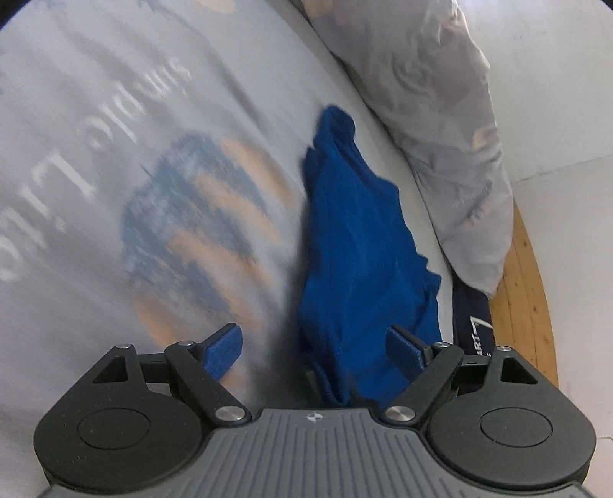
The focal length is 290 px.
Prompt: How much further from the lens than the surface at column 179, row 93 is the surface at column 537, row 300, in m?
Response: 0.810

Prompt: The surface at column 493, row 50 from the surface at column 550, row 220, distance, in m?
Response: 0.861

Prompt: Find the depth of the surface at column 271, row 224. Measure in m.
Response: 0.175

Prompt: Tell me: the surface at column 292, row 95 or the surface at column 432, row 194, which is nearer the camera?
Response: surface at column 292, row 95

